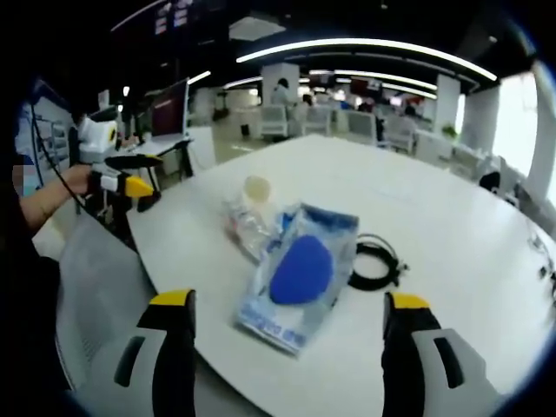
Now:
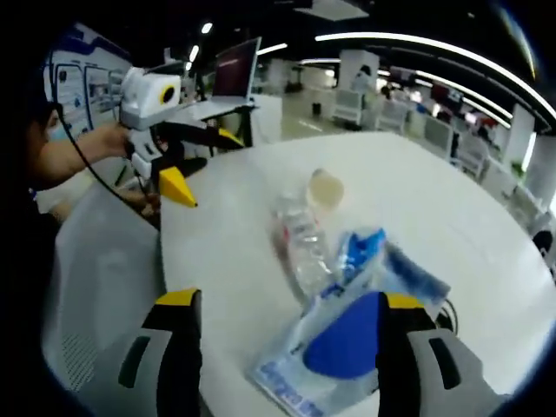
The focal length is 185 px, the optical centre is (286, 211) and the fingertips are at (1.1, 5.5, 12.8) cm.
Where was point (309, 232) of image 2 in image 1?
[248, 214]
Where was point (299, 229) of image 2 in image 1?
[241, 214]
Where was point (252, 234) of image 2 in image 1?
[209, 232]
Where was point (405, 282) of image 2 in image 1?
[324, 225]
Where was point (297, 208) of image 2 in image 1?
[237, 204]
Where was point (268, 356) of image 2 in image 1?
[243, 301]
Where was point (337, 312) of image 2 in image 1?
[281, 257]
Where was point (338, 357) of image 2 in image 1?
[295, 287]
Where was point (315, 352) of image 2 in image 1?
[277, 289]
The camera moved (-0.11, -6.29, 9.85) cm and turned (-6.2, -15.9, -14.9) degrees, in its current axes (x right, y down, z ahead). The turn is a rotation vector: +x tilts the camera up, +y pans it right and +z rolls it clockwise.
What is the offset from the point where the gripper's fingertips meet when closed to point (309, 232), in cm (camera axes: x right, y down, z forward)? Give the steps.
In image 1: (248, 214)
Lens distortion: small
With the camera's turn undone = (248, 214) rotated by (6.2, 15.9, 14.9) degrees = (302, 191)
Disparity in y = 191 - 232 = -41 px
Pixels from centre = 191 - 211 = -20 px
Depth = (focal length * move down - pixels from centre * move ahead) / disparity = (185 * (-6.29) - (-20) * 9.85) / (-41) = (-1163.65 - (-197)) / (-41) = -966.65 / (-41) = 23.6 cm
Right of the camera = (x - centre x) * depth / focal length = (309 - 286) * 23.6 / 185 = 2.9 cm
Down from the camera = (y - centre y) * depth / focal length = (232 - 211) * 23.6 / 185 = 2.7 cm
From the fingertips = (right, down, depth) - fingertips = (2.9, 2.7, 23.6) - (1.1, 5.5, 12.8) = (1.8, -2.8, 10.8) cm
Between the fingers? no
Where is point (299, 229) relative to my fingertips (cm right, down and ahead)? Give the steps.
In image 1: (241, 214)
Lens distortion: small
With the camera's turn undone = (241, 214) rotated by (6.2, 15.9, 14.9) degrees = (296, 189)
Disparity in y = 189 - 229 = -40 px
Pixels from centre = 189 - 211 = -22 px
Depth = (focal length * move down - pixels from centre * move ahead) / disparity = (185 * (-6.29) - (-22) * 9.85) / (-40) = (-1163.65 - (-216.7)) / (-40) = -946.95 / (-40) = 23.7 cm
Right of the camera = (x - centre x) * depth / focal length = (299 - 286) * 23.7 / 185 = 1.7 cm
Down from the camera = (y - centre y) * depth / focal length = (229 - 211) * 23.7 / 185 = 2.3 cm
From the fingertips = (right, down, depth) - fingertips = (1.7, 2.3, 23.7) - (1.1, 5.5, 12.8) = (0.6, -3.2, 10.9) cm
Between the fingers? no
